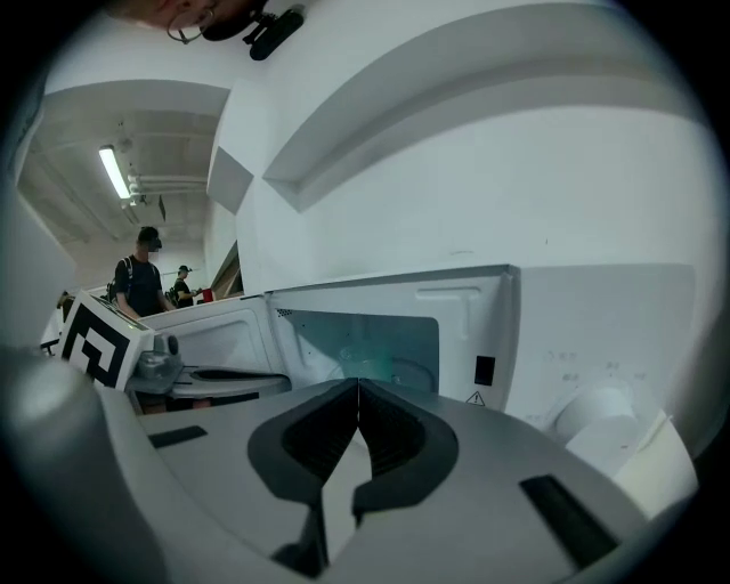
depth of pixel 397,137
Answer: 0.353 m.
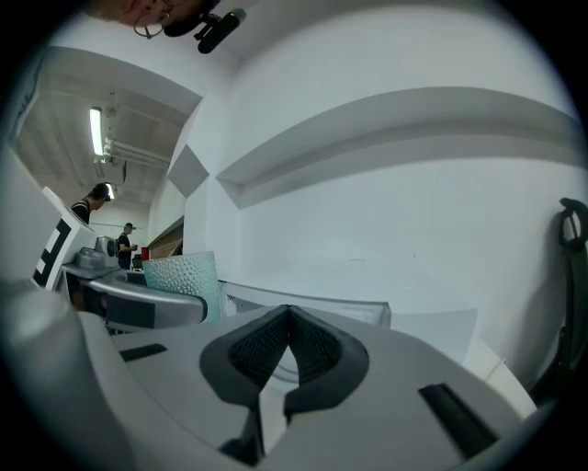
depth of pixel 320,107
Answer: 0.325 m.
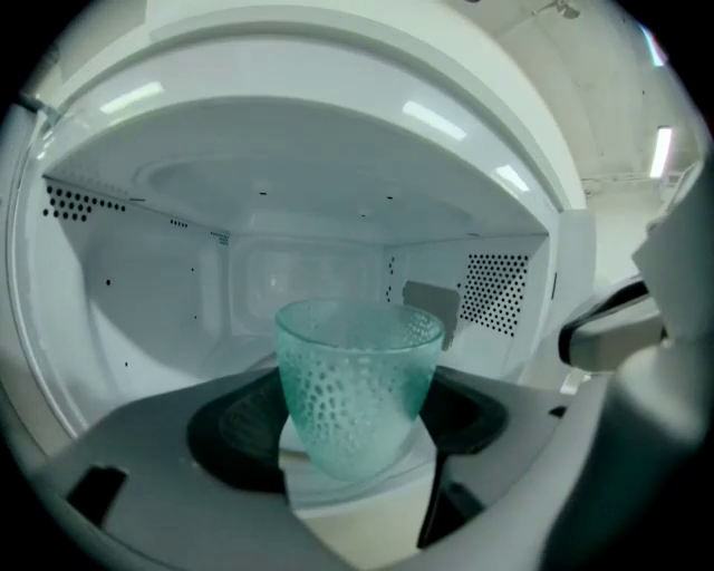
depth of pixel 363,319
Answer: 0.100 m.
